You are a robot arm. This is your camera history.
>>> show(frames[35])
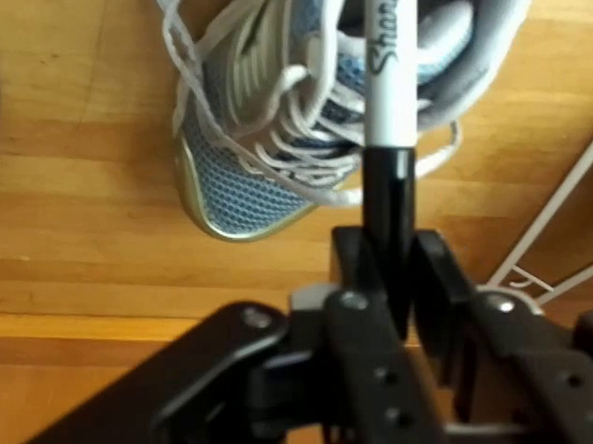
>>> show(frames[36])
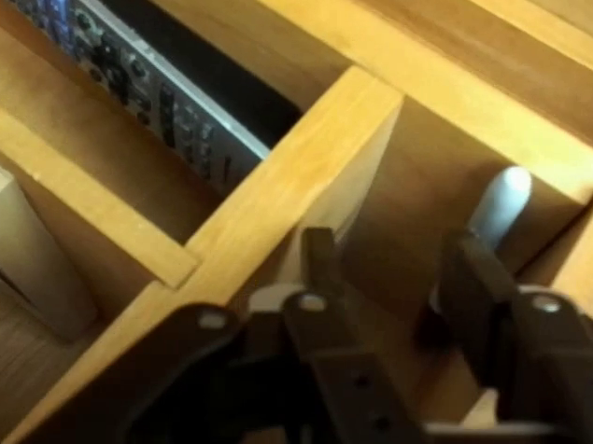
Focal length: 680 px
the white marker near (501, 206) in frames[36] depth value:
19.0 cm.
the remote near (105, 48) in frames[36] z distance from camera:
23.8 cm.
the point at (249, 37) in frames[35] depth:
25.7 cm.
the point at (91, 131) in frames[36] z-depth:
34.3 cm.
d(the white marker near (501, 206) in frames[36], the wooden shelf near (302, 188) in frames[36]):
5.5 cm.
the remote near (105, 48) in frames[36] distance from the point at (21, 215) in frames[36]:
7.2 cm.
